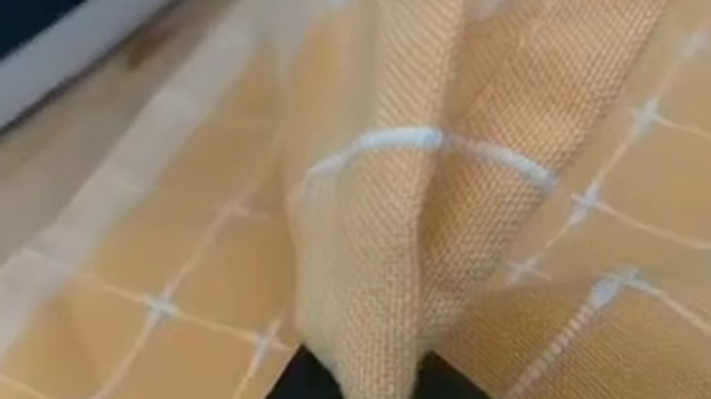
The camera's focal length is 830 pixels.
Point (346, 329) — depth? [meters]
0.091

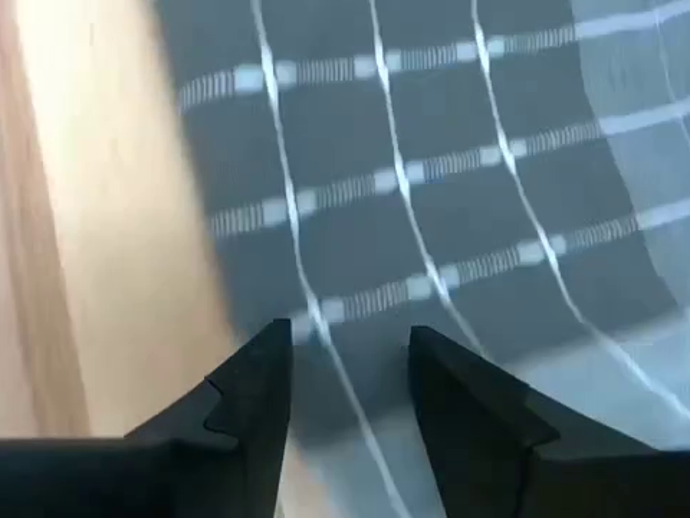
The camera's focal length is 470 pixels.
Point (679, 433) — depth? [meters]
0.135

